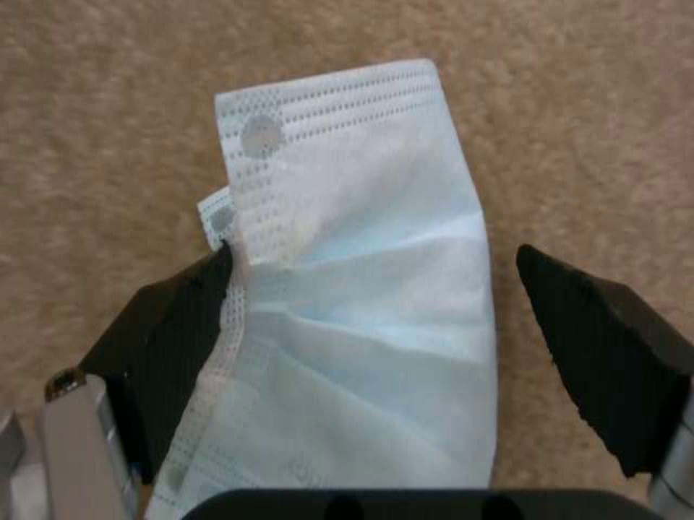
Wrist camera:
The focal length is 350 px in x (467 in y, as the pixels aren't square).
What's the spatial distance between the spot at pixel [207, 232] and the spot at pixel [51, 87]? Answer in centimetres. Roughly is fine. Tell me briefly.

Somewhere around 7cm.

Compute the depth of the spot at pixel [545, 258] in camera coordinates. Answer in centimetres. Roughly is fine. Tell me briefly.

Close to 11cm.

How far does the camera sit from the spot at pixel [51, 87]? Answer in centimetres. Roughly is fine. Tell me briefly.

It's roughly 13cm from the lens.

Estimate the distance from the camera to the spot at pixel [522, 458]. Answer in centimetres. Roughly is fine. Tell me briefly.

About 11cm.

Find the real distance, not the image one, between the spot at pixel [624, 256] and the spot at pixel [522, 458]. Answer in centimetres. Roughly is fine. Tell me briefly.

About 7cm apart.

Next, the distance between the spot at pixel [545, 258] and the spot at pixel [669, 217]. Answer in centimetres. Roughly is fine. Tell me briefly.

Approximately 7cm.

the depth at the spot at pixel [624, 256]? Answer in centimetres. Roughly is fine. Tell me briefly.

Approximately 13cm.

